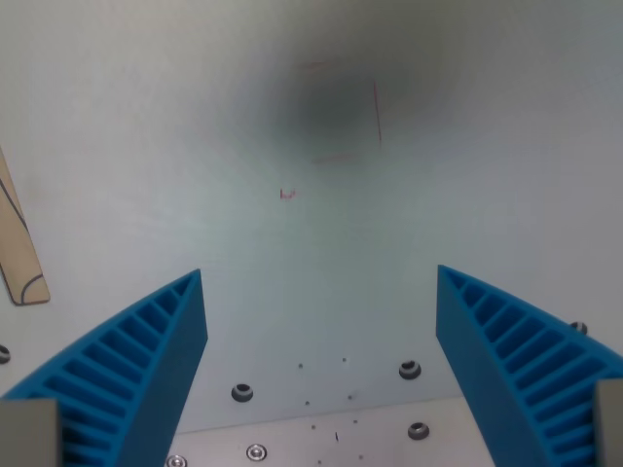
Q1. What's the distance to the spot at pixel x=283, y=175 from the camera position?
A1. Around 42.2cm.

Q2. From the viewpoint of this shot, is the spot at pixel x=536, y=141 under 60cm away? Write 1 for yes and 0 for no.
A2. 1

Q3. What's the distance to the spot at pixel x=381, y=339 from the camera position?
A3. Around 46.3cm.

